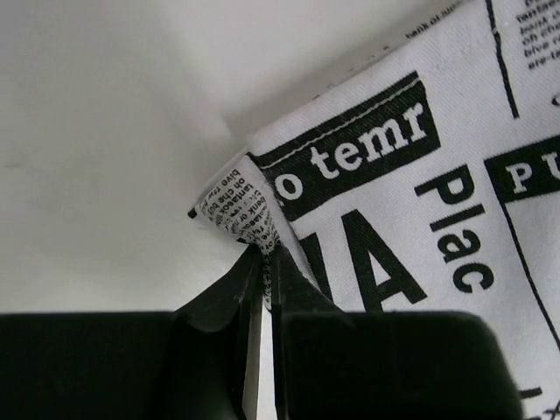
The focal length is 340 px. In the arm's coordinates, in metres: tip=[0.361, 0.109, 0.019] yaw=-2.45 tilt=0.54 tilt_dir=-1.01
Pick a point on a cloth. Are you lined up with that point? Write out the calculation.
Cloth: at (407, 188)
Where the gripper would land: (269, 252)
Error right in the picture ≈ 0.056 m
Error up in the picture ≈ 0.029 m
Picture right, in the arm's axes = (cos(yaw), sin(yaw)) = (cos(-2.45), sin(-2.45)) = (-0.770, -0.638)
Picture up, in the arm's axes = (-sin(yaw), cos(yaw)) = (0.638, -0.770)
Move = error right × picture right + error up × picture up = 0.056 × (-0.770, -0.638) + 0.029 × (0.638, -0.770) = (-0.025, -0.058) m
New position = tip + move = (0.361, 0.109) + (-0.025, -0.058) = (0.336, 0.051) m
Length of the move = √((-0.025)² + (-0.058)²) = 0.063 m
Lined up (within 0.02 m)? 0.063 ≥ 0.02, so no
